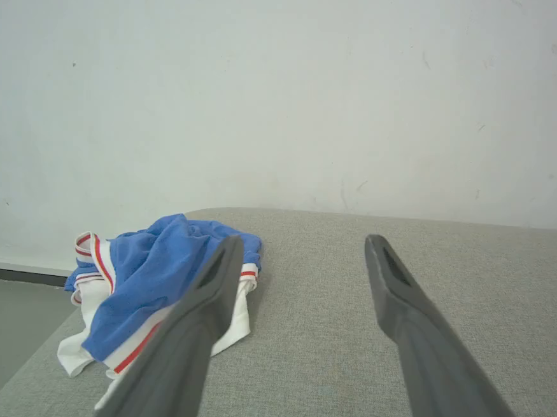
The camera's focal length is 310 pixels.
How much distance separates the camera from point [383, 47]?
Answer: Approx. 48.8 cm.
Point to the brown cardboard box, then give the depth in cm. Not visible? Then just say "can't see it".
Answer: can't see it
Give the depth of point [525, 395] relative to the camera.
Answer: Approx. 21.0 cm.
Give the pixel coordinates of the garment. Not visible? Then just say "can't see it".
Answer: [146, 284]
